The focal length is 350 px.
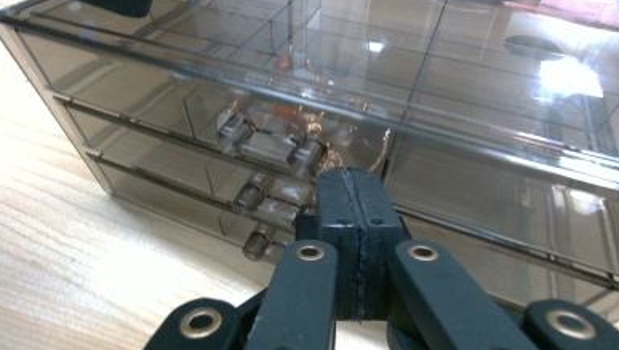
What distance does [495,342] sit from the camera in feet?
0.157

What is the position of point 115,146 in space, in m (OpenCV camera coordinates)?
(-0.089, -0.013, 0.160)

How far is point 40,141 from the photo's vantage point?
0.235 metres

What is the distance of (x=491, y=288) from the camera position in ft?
0.356

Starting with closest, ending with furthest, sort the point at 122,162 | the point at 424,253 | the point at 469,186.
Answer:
the point at 424,253, the point at 469,186, the point at 122,162

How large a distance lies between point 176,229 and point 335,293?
0.497 ft

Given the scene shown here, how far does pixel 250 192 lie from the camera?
13.6 cm

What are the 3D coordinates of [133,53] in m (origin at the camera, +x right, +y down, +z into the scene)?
(-0.059, -0.041, 0.117)

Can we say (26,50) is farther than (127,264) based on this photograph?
No

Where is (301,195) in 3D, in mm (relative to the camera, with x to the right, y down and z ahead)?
(-3, 8, 128)

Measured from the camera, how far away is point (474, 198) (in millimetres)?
99

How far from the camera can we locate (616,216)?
83 mm

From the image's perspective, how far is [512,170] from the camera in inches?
3.37

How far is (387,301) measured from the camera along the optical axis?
3.07 inches

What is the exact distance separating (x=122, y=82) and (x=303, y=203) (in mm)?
80

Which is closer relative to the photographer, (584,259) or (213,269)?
(584,259)

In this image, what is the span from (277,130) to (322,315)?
0.069m

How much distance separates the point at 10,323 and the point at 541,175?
0.710 feet

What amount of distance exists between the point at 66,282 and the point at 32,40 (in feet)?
0.368

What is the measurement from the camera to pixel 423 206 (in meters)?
0.110

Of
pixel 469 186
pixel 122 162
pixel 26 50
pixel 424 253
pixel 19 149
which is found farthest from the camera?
pixel 19 149

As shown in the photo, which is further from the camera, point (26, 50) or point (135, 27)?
point (135, 27)

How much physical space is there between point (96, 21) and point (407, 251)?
0.535 feet
